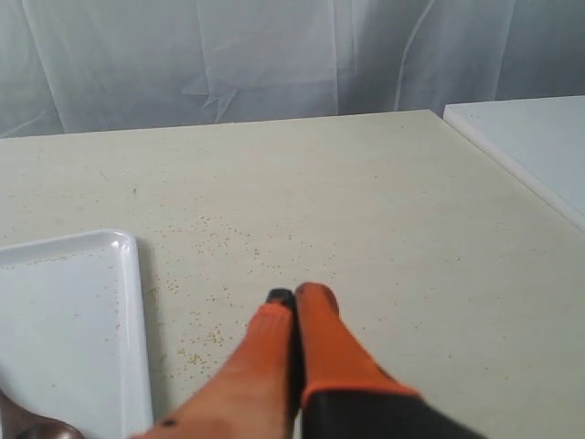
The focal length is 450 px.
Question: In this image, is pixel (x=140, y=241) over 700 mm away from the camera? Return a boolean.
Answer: false

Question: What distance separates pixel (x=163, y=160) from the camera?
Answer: around 58.4 cm

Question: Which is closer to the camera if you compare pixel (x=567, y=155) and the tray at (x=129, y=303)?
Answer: the tray at (x=129, y=303)

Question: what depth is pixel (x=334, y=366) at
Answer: around 7.9 cm

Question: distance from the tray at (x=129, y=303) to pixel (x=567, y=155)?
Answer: around 54.3 cm

